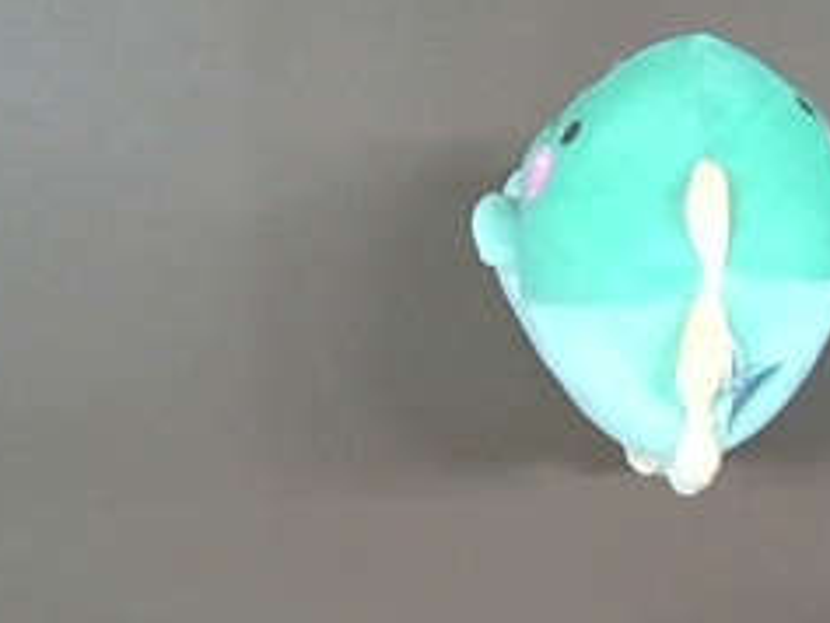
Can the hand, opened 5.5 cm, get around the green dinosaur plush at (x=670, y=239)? no
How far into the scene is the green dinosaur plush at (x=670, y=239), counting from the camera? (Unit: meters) The camera is 0.376 m from the green dinosaur plush at (x=670, y=239).
